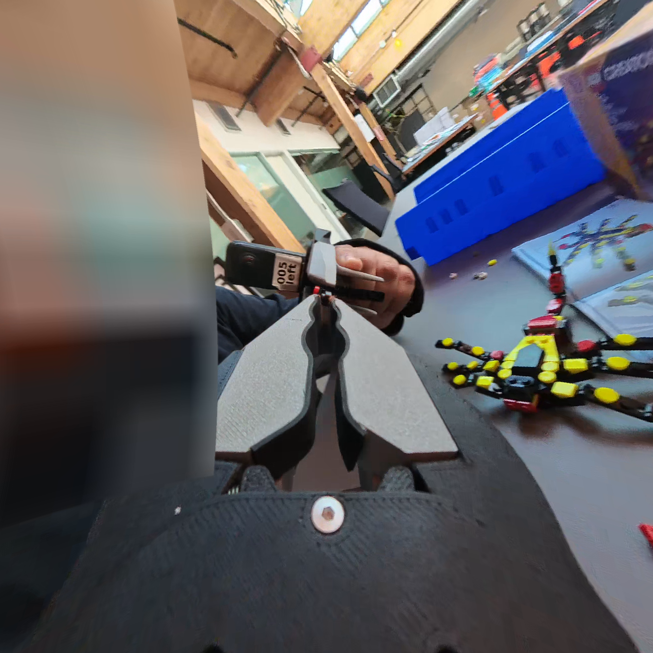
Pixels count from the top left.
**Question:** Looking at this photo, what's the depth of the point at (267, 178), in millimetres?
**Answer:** The distance from the camera to the point at (267, 178) is 4527 millimetres.

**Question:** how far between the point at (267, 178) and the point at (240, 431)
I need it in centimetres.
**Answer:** Measured in 3D, the distance from the point at (267, 178) to the point at (240, 431) is 518.5 centimetres.

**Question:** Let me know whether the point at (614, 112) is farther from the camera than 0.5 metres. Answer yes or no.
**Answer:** no

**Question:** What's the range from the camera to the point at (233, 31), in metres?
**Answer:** From where the picture was taken, the point at (233, 31) is about 3.377 metres away.

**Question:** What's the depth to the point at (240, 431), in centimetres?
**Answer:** The estimated depth of the point at (240, 431) from the camera is 6.9 centimetres.

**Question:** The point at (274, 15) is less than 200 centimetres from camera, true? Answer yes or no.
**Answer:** no

